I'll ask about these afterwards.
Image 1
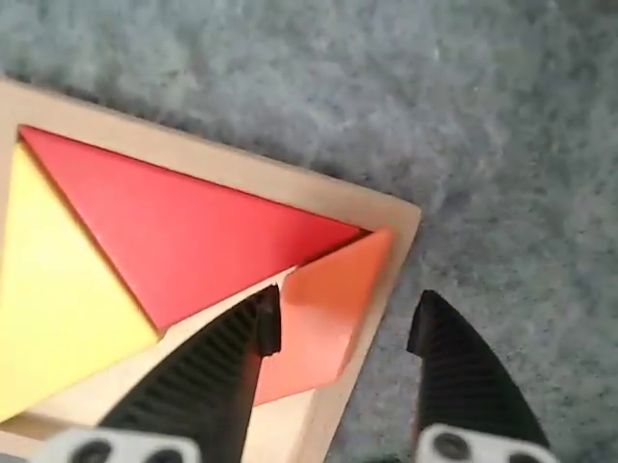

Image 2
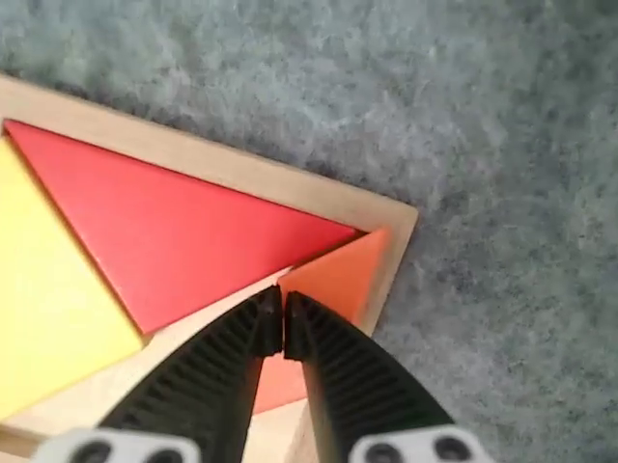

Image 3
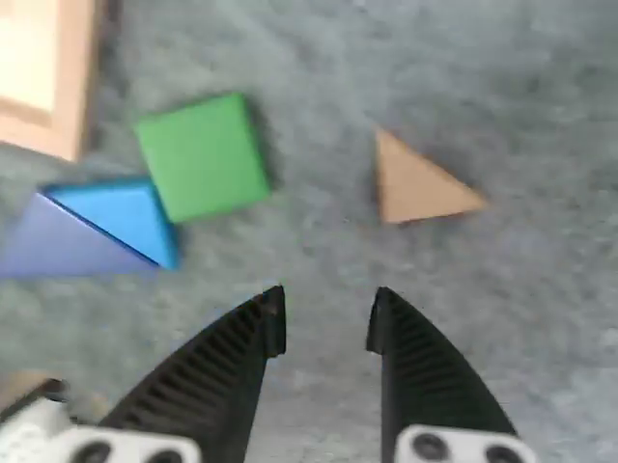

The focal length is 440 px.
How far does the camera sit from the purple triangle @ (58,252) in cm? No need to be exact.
16 cm
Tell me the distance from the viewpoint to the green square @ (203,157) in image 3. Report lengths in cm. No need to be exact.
14 cm
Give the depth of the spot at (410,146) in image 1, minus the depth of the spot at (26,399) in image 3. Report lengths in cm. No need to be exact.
-7 cm
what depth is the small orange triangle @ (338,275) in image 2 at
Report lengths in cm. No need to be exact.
12 cm
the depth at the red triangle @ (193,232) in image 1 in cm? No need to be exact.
13 cm
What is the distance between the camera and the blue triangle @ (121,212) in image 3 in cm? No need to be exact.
15 cm
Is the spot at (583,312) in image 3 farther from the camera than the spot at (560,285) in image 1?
Yep
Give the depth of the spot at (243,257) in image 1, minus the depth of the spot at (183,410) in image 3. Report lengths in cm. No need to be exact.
5 cm
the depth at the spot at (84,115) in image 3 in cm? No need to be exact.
14 cm
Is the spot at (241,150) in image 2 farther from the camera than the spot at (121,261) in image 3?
Nope
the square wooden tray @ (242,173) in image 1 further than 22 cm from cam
Nope
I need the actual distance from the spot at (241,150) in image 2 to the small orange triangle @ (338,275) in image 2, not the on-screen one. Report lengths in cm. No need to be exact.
4 cm
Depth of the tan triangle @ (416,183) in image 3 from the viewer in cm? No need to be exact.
14 cm
